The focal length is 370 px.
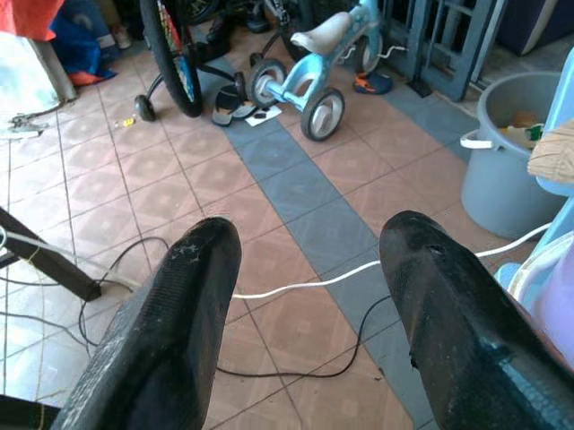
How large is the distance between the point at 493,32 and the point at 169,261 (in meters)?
1.39

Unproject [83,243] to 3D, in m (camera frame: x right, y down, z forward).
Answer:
(-0.611, 0.088, 1.083)

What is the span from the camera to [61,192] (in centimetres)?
122.6

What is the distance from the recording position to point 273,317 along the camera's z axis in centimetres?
88.7

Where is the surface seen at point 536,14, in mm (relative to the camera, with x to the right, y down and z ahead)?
(862, -690, 1244)

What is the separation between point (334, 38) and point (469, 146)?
0.59 meters

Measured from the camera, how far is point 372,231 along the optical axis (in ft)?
3.25

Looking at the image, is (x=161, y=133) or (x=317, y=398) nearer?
(x=317, y=398)

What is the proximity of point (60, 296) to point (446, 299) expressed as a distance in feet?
3.75

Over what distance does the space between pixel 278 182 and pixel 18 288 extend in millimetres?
800

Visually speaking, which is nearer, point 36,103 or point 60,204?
point 60,204

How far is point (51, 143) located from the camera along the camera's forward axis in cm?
138.9

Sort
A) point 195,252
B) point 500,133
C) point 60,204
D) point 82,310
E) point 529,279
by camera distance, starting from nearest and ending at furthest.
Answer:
point 195,252 → point 529,279 → point 500,133 → point 82,310 → point 60,204

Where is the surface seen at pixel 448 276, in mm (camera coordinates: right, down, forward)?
(30, 12, 67)

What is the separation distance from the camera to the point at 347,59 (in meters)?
1.40

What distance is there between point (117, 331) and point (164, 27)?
1.36 meters

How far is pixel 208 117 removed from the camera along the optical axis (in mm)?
1362

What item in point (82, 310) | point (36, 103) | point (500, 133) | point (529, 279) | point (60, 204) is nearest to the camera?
point (529, 279)

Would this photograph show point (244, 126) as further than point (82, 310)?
Yes

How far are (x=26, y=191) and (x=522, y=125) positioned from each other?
5.090 ft

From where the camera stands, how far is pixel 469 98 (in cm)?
125.0

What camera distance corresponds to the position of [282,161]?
118.4 cm

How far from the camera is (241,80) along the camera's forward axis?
52.16 inches
